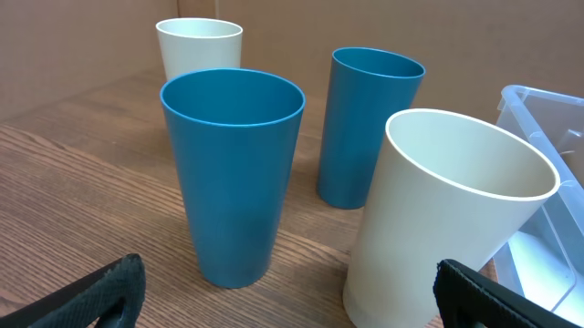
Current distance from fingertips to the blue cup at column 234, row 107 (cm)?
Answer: approx 16.8cm
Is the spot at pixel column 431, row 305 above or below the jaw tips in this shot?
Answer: below
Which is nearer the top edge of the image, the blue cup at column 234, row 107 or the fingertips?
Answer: the blue cup at column 234, row 107
